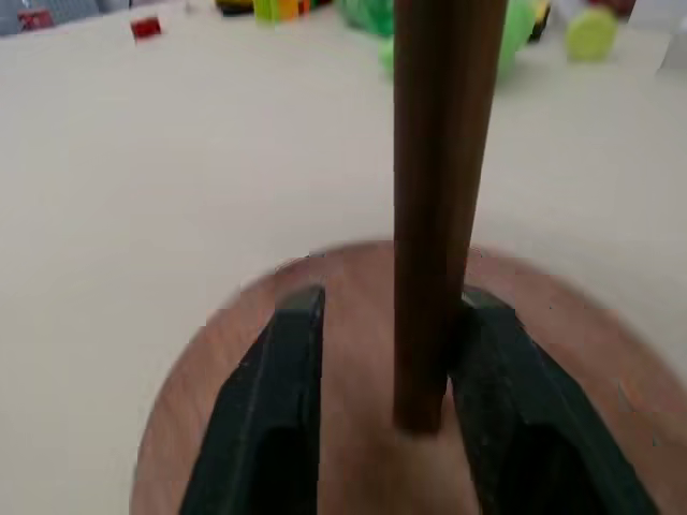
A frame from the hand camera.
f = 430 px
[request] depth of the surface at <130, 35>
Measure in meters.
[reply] 0.496 m or so.
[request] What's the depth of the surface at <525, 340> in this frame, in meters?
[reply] About 0.072 m from the camera.
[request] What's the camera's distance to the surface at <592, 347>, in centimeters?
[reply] Roughly 12.0 cm.
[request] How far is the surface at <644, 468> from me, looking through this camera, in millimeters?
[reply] 96 mm or so.
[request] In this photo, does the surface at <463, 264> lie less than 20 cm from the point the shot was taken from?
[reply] Yes.
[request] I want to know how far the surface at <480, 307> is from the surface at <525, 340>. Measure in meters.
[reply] About 0.011 m, straight-line.
